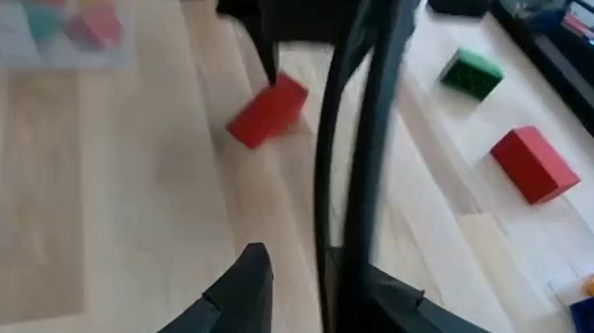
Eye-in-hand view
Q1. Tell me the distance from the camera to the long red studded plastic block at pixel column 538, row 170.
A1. About 33.6 cm

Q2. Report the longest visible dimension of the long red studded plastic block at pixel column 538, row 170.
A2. About 6.4 cm

